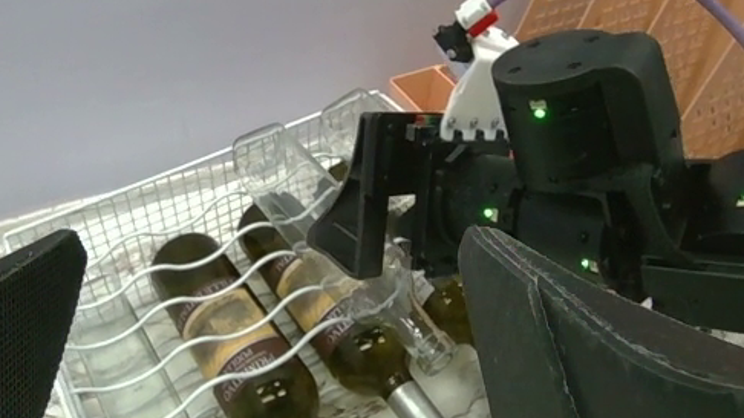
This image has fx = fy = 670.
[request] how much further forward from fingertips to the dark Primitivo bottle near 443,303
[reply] Roughly 18.7 centimeters
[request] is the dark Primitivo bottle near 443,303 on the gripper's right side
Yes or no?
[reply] Yes
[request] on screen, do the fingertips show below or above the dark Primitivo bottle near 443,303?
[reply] Above
